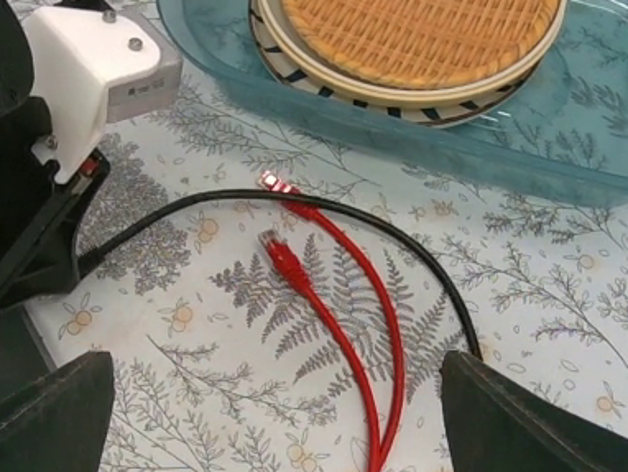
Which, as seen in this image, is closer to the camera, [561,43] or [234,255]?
[234,255]

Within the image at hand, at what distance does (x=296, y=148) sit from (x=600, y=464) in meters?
0.369

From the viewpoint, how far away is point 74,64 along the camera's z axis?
260 mm

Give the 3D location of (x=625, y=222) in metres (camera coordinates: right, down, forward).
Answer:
(0.201, -0.008, 0.428)

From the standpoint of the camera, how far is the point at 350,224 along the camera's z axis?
0.417 metres

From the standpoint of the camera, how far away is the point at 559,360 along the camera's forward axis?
387 mm

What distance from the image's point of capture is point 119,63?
0.265 meters

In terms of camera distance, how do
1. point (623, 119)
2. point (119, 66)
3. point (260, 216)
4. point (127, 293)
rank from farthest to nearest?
point (623, 119) > point (260, 216) > point (127, 293) > point (119, 66)

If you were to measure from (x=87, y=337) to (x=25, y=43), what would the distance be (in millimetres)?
212

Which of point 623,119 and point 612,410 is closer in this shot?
point 612,410

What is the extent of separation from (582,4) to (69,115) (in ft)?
1.308

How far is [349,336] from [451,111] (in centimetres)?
15.2

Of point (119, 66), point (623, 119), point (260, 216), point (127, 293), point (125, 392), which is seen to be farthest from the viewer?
point (623, 119)

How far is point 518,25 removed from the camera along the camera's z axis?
416 mm

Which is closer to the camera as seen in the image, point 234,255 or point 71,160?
point 71,160

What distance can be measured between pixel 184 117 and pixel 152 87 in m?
0.164

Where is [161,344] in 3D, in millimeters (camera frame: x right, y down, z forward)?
(-91, 65, 378)

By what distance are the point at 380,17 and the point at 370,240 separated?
14.4 cm

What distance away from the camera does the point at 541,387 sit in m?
0.380

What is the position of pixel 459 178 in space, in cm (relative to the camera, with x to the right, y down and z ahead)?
(9.5, -3.7, 43.3)

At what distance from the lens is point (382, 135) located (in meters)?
0.390

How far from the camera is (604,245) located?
1.377ft

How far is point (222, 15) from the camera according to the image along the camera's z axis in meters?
0.480
